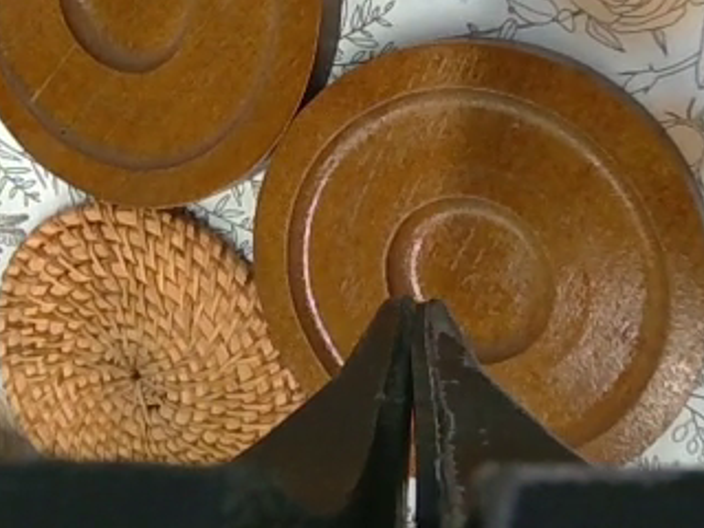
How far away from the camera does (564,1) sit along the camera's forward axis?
0.583 feet

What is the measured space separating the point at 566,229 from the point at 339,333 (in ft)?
0.209

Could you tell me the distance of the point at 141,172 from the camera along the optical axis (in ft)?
0.735

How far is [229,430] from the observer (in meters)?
0.246

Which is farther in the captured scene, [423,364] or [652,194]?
[652,194]

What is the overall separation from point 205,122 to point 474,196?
0.070 m

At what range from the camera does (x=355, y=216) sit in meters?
0.204

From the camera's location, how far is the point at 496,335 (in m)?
0.202

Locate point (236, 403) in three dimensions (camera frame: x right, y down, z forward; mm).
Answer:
(-31, 38, 242)

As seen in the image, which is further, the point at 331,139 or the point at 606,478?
the point at 331,139

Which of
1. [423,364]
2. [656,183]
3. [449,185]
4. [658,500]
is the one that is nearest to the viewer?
[658,500]

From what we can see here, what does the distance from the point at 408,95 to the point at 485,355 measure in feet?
0.209

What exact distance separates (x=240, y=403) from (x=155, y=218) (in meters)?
0.055

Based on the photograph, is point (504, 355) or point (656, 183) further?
point (504, 355)

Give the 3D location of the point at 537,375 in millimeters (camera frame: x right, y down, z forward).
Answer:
(43, 26, 199)

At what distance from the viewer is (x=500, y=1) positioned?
0.183 meters

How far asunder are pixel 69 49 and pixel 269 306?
0.084 m

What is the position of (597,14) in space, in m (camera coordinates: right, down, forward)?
(0.052, -0.053, 0.176)

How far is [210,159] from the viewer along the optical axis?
8.43 inches

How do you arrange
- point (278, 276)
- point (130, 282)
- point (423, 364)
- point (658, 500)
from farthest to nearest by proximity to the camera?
point (130, 282) > point (278, 276) > point (423, 364) > point (658, 500)

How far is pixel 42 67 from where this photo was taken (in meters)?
0.229

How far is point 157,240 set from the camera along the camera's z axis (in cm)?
23.6
